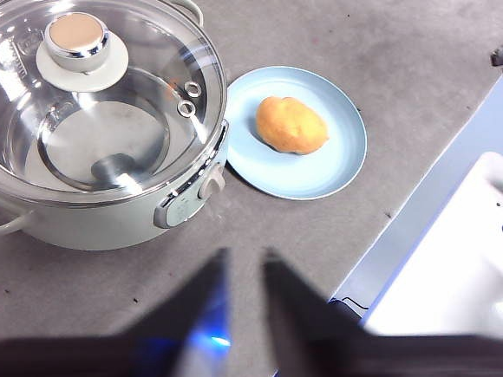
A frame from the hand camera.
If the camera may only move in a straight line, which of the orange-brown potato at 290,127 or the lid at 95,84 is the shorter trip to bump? the lid
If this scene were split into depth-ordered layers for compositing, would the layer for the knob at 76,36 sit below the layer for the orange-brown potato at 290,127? no
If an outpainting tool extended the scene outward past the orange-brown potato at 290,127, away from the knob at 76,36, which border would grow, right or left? right
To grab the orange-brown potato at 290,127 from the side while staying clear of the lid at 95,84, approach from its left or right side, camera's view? right
